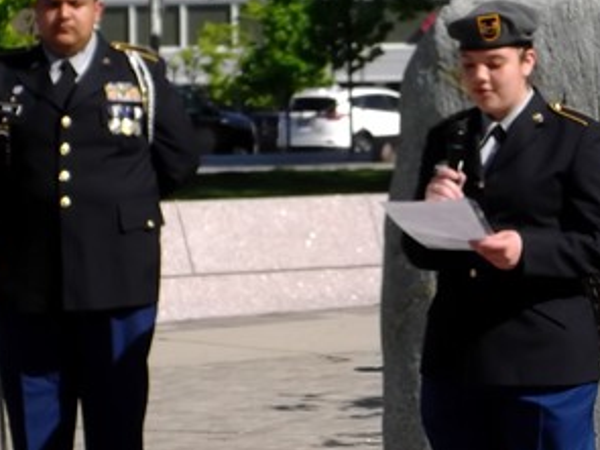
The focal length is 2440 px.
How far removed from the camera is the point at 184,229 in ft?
54.1

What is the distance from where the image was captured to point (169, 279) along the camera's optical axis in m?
16.4

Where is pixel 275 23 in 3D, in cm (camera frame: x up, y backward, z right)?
(545, -6602, -66)

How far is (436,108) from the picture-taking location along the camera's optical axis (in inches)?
315

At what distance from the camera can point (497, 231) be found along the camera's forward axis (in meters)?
5.83

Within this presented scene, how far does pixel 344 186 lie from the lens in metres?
30.3

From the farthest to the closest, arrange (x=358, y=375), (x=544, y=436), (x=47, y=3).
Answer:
1. (x=358, y=375)
2. (x=47, y=3)
3. (x=544, y=436)

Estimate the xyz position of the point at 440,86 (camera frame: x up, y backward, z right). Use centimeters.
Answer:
(45, -799, 46)

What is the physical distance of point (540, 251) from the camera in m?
5.72

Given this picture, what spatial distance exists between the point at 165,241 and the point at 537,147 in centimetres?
1047

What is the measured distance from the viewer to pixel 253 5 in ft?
223

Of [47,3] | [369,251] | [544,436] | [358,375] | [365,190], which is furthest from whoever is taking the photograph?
[365,190]

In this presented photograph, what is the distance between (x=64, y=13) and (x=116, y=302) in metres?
0.83

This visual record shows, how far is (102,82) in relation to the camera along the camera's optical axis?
6978 mm

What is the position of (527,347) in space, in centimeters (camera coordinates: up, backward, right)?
(-29, -581, 54)

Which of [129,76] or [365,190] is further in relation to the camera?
[365,190]

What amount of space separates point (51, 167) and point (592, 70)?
1.89 m

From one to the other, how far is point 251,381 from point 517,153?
733 centimetres

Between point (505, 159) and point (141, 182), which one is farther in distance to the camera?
point (141, 182)

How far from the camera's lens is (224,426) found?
37.6 ft

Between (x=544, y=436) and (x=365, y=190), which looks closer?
(x=544, y=436)

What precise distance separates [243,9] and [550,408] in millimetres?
62644

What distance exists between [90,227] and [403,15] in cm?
3013
